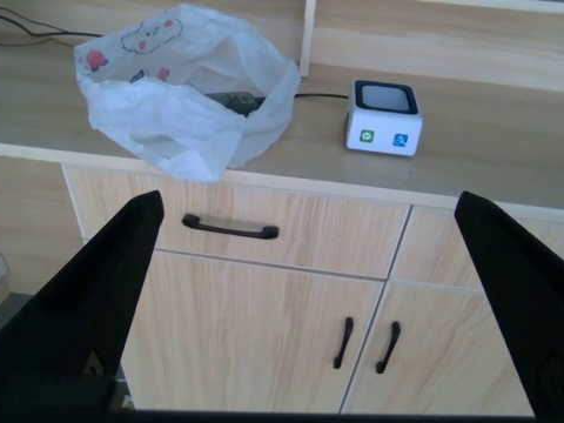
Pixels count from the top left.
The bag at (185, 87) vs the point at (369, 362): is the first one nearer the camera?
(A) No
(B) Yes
(B)
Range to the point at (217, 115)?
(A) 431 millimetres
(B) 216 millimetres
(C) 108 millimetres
(A)
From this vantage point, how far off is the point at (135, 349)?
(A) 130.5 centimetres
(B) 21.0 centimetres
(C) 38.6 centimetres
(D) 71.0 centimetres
(D)
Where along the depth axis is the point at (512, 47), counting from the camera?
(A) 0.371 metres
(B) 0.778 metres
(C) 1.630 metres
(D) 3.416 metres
(B)
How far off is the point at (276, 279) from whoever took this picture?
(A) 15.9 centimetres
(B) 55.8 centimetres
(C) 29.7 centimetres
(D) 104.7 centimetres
(B)
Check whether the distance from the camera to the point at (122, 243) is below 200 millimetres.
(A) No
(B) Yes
(B)
